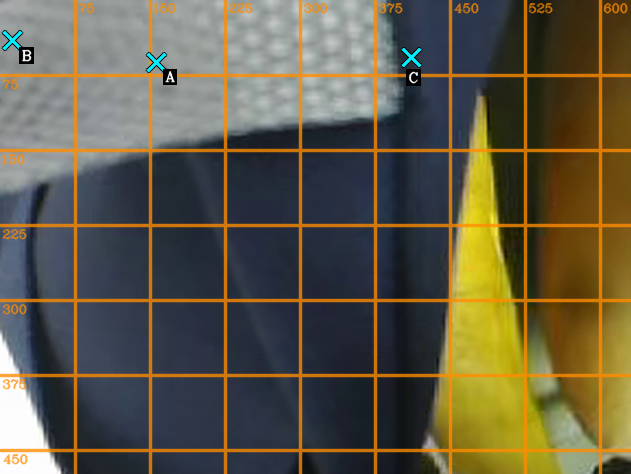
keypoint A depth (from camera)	9.2 centimeters
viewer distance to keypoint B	9.2 centimeters
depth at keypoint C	9.3 centimeters
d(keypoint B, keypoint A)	1.2 centimeters
